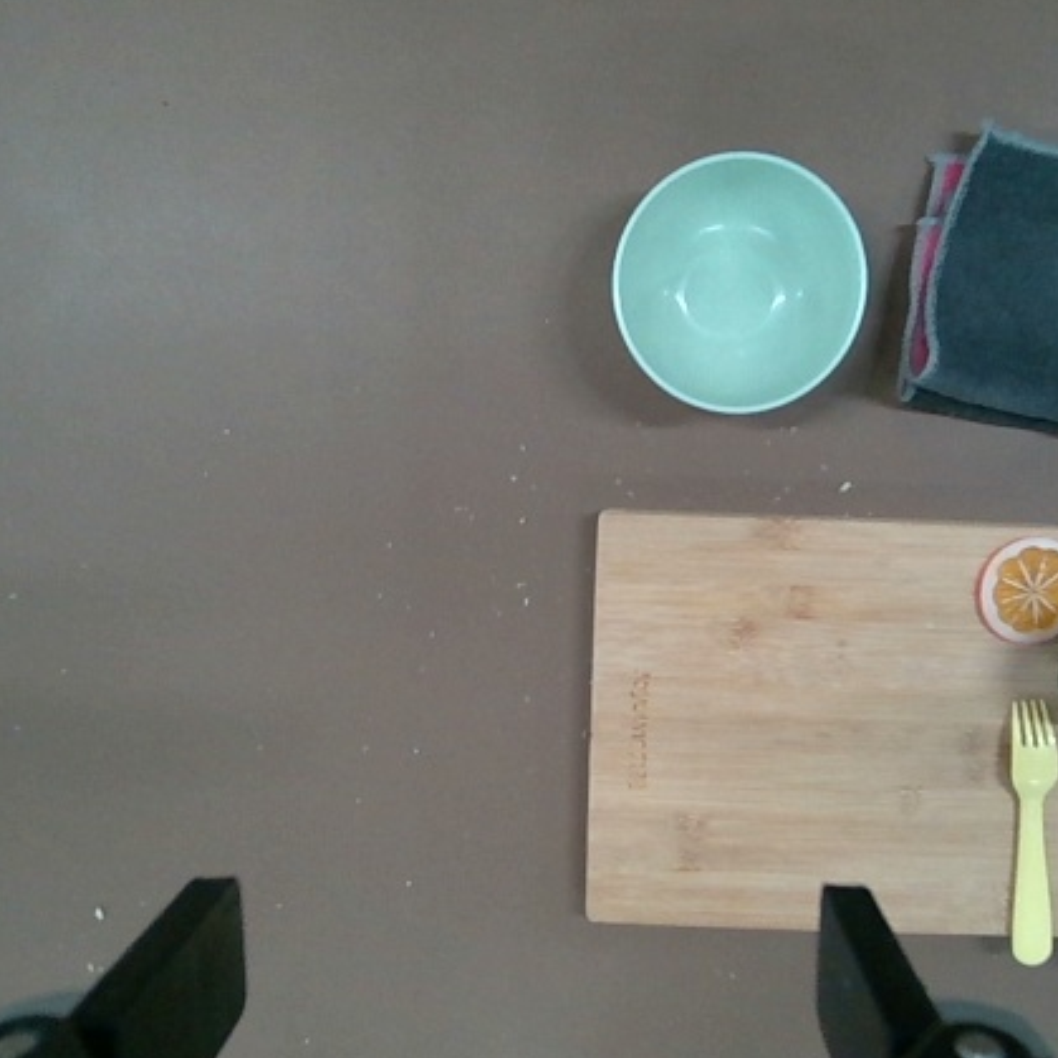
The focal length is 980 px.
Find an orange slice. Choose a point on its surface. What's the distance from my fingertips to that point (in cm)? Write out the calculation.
Where the fingertips would meet: at (540, 907), depth ≈ 16.4 cm
Orange slice: at (1034, 579), depth ≈ 51.6 cm
Forward = object depth - fingertip depth = 51.6 - 16.4 = 35.2 cm
Right of the fingertips ≈ 23.8 cm
Down from the fingertips ≈ -4.5 cm
Distance = sqrt(forward^2 + right^2 + down^2) = sqrt(35.2^2 + 23.8^2 + (-4.5)^2) = 42.7 cm
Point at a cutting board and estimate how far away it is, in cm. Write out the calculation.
Location: (804, 685)
Edges: (890, 920), (904, 521)
Size in pixels = sqrt((904 - 890)^2 + (920 - 521)^2) = 399 px
Real size ≈ 23.1 cm
Distance = focal length * real size / size in pixels = 980 * 23.1 / 399 = 56.7 cm
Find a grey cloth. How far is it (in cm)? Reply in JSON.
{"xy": [1028, 268], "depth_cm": 48.8}
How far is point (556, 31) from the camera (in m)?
0.492
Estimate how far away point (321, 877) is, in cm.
57.5
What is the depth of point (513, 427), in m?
0.527
